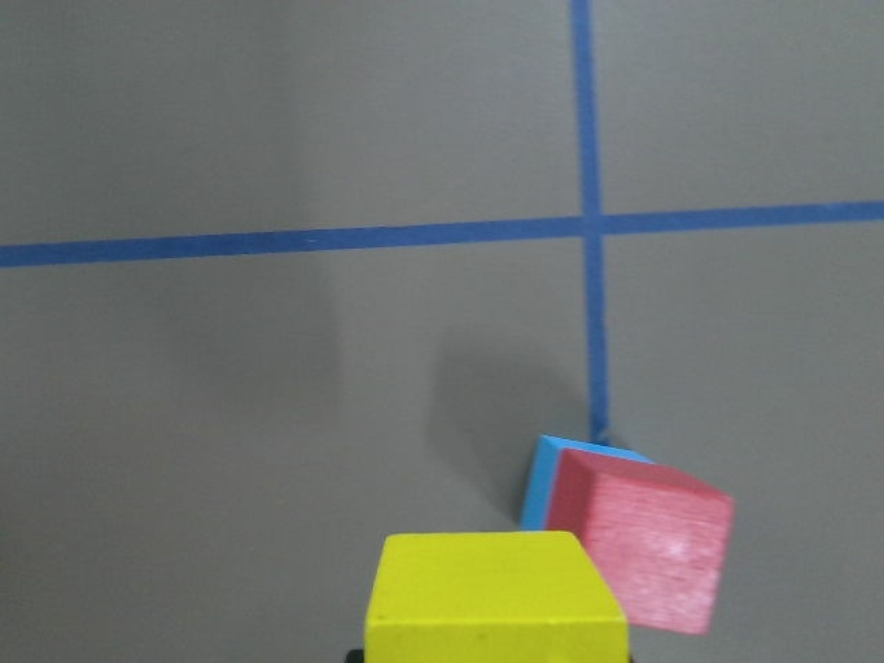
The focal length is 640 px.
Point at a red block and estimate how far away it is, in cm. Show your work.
Location: (652, 525)
Endpoints: (548, 523), (722, 560)
Apparent span = sqrt((722 - 548)^2 + (560 - 523)^2) = 178 px
Actual span: about 6.6 cm
Distance from the camera = focal length * actual span / apparent span = 640 * 6.6 / 178 = 23.7 cm
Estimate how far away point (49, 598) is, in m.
0.300
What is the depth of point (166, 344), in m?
0.301
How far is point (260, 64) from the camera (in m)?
0.300
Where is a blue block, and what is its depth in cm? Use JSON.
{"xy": [544, 468], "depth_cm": 29.6}
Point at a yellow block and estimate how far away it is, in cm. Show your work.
Location: (499, 597)
Endpoints: (372, 597), (612, 597)
Apparent span = 612 - 372 = 240 px
Actual span: about 5.0 cm
Distance from the camera = focal length * actual span / apparent span = 640 * 5.0 / 240 = 13.3 cm
